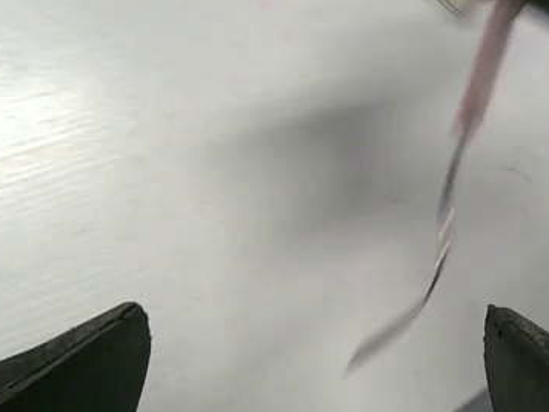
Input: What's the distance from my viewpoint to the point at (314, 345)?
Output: Around 36.5 cm
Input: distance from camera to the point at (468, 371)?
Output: Around 41.9 cm
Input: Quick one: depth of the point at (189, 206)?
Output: Around 33.8 cm
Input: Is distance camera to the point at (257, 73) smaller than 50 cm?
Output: Yes
